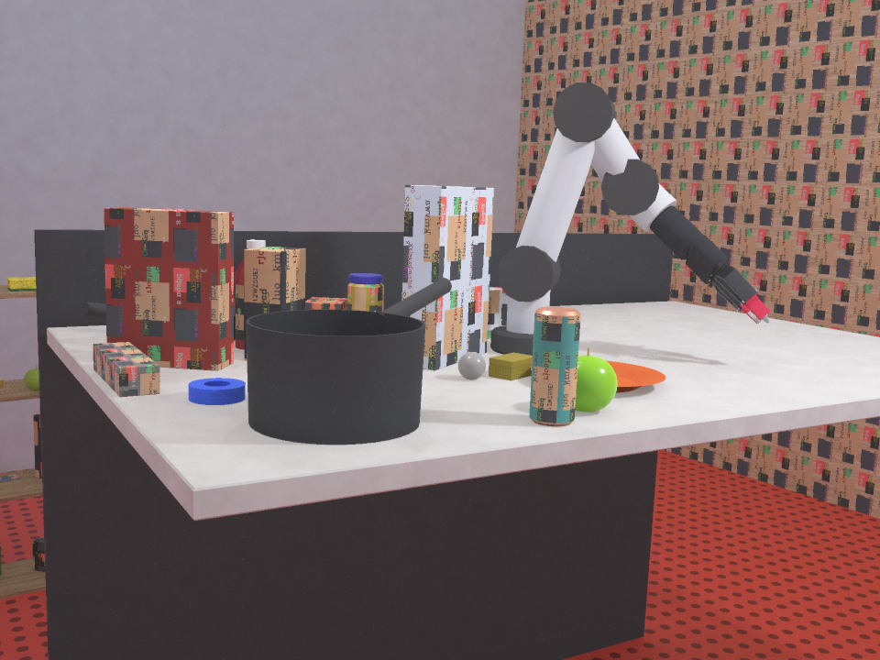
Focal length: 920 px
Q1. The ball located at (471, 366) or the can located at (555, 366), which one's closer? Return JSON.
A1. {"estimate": "can"}

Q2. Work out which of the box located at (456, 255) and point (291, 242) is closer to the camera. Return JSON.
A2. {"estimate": "box located at (456, 255)"}

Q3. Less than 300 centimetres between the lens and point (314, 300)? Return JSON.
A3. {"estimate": true}

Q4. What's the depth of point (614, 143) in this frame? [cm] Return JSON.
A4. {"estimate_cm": 146}

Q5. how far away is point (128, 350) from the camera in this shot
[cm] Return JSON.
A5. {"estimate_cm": 123}

